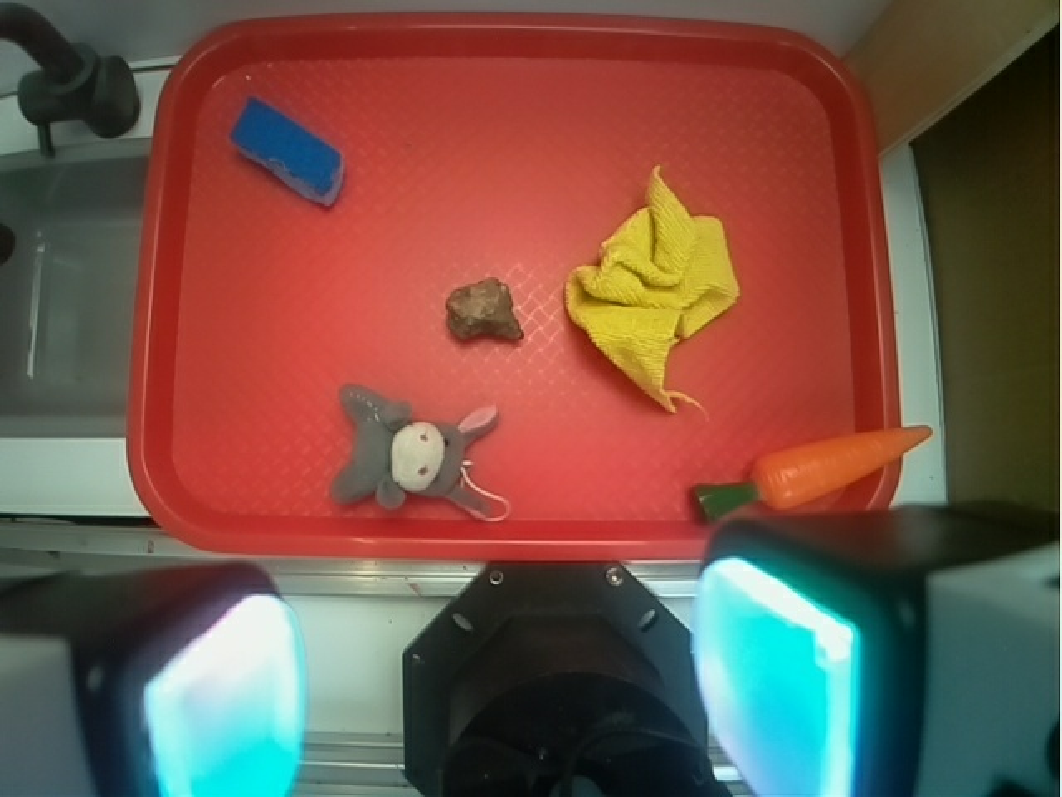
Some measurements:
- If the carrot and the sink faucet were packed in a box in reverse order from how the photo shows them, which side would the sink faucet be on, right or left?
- Right
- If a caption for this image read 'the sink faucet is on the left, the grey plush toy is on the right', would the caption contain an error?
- No
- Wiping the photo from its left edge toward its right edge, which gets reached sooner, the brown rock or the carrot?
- The brown rock
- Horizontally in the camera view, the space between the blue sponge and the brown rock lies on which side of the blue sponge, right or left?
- Right
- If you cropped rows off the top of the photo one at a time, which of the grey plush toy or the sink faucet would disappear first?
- The sink faucet
